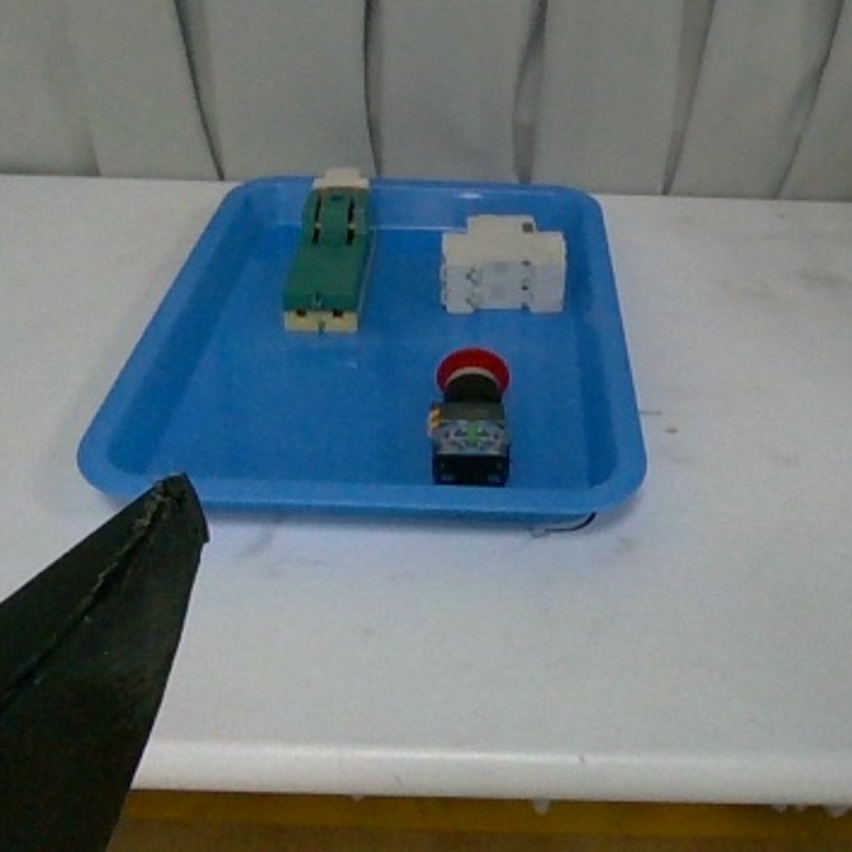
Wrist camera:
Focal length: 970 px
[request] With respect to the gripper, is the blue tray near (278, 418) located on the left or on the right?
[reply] left
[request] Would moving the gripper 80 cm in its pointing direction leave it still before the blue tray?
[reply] nope
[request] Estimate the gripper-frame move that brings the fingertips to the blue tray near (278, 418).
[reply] left 11.9 cm / down 24.5 cm / forward 32.9 cm
